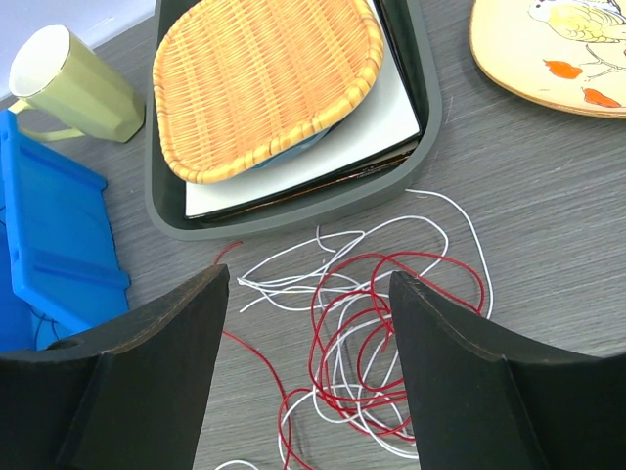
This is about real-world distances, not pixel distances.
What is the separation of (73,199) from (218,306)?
339 millimetres

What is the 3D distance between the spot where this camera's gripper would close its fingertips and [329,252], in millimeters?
173

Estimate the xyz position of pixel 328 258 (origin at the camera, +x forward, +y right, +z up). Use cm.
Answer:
(32.0, 1.1, -2.0)

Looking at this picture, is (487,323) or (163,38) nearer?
(487,323)

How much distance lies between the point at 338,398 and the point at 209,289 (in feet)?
0.582

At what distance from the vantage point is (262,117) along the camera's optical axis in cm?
30.7

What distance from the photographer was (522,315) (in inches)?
10.12

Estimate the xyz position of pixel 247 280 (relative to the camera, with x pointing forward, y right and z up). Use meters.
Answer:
(0.337, -0.058, -0.040)

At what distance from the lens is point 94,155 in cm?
47.3

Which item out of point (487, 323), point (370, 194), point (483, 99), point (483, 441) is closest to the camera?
point (483, 441)

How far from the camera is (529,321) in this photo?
0.255 metres

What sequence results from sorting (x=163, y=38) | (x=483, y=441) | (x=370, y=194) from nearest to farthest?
(x=483, y=441)
(x=370, y=194)
(x=163, y=38)

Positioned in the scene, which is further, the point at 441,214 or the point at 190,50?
the point at 190,50

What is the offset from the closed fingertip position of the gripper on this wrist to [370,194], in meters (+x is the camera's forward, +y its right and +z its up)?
(0.104, 0.040, 0.045)

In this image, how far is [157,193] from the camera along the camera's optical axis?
333 mm

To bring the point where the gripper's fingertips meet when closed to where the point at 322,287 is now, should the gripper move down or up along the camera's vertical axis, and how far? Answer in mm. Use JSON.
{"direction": "down", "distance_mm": 25}

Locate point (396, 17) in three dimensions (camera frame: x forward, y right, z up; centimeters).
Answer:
(34.4, 7.4, 19.7)

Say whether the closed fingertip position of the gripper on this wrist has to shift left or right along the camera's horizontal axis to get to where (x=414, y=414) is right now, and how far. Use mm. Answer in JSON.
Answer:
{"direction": "right", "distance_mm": 33}

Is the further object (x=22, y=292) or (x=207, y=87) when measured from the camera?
(x=207, y=87)

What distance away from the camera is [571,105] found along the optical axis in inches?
10.45

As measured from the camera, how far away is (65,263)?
325mm

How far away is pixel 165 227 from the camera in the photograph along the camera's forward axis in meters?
0.311

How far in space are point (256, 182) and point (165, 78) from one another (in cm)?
13.7

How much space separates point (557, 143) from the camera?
0.282 meters

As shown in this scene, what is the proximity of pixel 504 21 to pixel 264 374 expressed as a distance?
347 millimetres

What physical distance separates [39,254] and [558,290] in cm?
39.0

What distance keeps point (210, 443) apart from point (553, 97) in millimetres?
372
